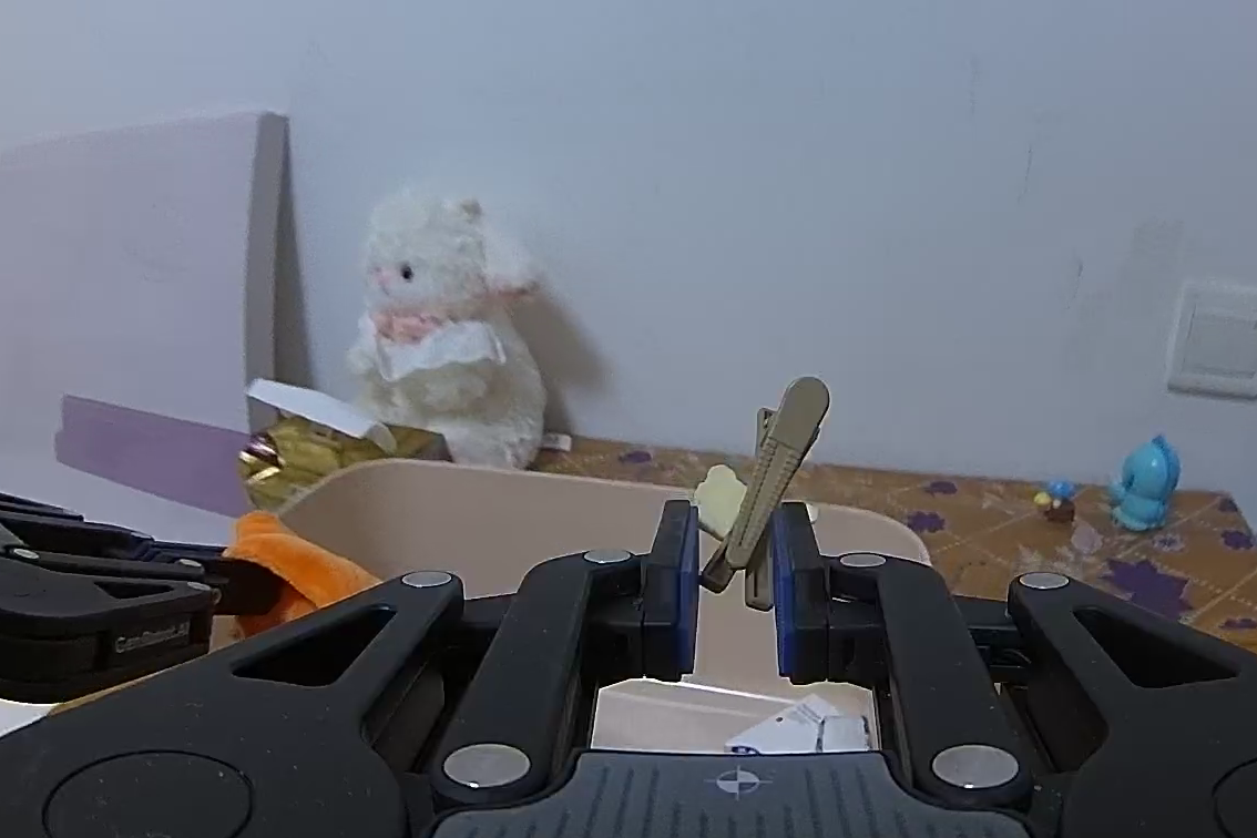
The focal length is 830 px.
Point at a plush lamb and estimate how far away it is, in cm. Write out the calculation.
Pixel: (437, 358)
Opposite edges: (439, 431), (475, 201)
Apparent size = sqrt((475 - 439)**2 + (431 - 201)**2) = 233 px
Physical size ~ 17.7 cm
Distance = focal length * physical size / apparent size = 830 * 17.7 / 233 = 63.1 cm
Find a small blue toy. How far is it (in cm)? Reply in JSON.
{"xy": [1144, 488], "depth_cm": 56.5}
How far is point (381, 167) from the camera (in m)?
0.688
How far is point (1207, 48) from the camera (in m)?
0.535
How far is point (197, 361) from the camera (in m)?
0.681
